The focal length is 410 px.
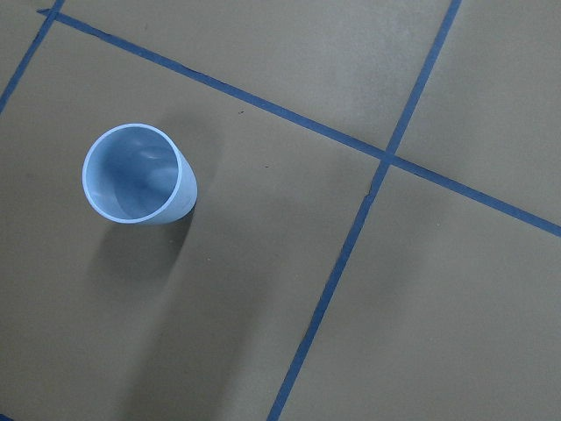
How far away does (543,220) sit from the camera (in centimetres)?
40.6

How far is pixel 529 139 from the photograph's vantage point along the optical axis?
41.6cm

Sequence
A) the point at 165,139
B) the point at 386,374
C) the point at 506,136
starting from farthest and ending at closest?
the point at 506,136 → the point at 386,374 → the point at 165,139

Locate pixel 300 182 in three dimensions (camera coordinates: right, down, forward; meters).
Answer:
(0.019, -0.027, 0.417)

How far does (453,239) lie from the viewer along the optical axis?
1.331 ft

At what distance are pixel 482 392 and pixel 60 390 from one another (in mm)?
409

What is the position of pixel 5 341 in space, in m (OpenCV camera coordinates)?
(-0.276, 0.133, 0.404)

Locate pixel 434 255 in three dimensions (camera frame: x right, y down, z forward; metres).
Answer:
(0.152, 0.046, 0.404)

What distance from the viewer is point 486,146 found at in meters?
0.42

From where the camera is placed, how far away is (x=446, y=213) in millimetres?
409

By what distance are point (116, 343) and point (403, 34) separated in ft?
1.43

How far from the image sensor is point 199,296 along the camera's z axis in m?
0.41

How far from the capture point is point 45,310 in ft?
1.33

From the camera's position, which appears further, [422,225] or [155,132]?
[422,225]

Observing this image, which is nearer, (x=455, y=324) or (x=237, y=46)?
(x=455, y=324)

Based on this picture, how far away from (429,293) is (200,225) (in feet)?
0.78

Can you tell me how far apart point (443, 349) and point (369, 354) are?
72 mm

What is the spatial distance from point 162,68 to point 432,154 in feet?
0.98

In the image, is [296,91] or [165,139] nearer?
[165,139]

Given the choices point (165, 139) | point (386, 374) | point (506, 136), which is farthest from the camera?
point (506, 136)

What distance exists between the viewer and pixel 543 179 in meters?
0.41

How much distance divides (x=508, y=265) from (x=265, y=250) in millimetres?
242

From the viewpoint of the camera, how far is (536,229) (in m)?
0.41
